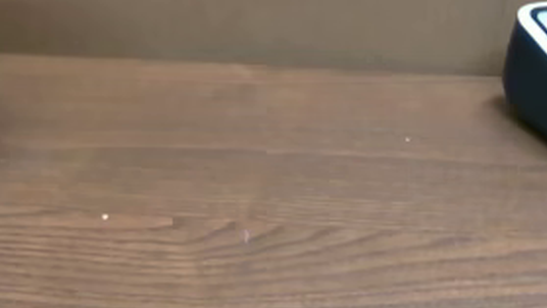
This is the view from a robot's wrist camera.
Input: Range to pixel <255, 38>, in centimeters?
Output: 62.7 centimeters
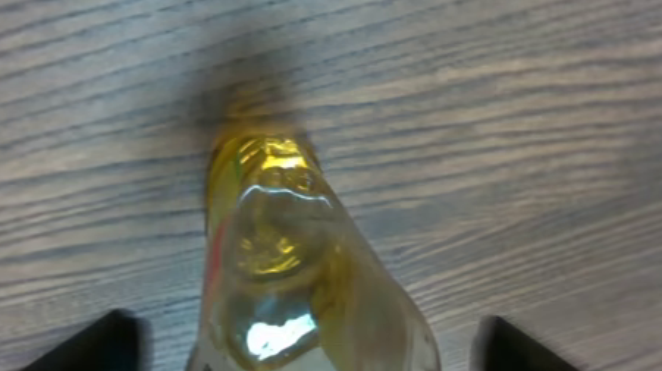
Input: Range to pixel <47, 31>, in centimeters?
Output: 16.1 centimeters
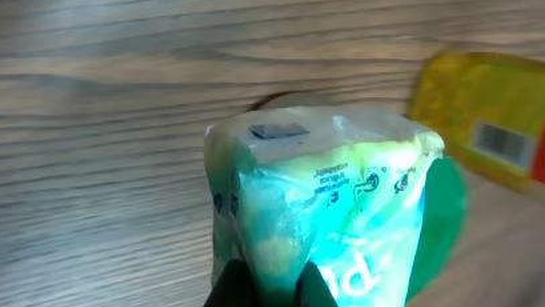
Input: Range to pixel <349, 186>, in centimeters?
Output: 8.6 centimeters
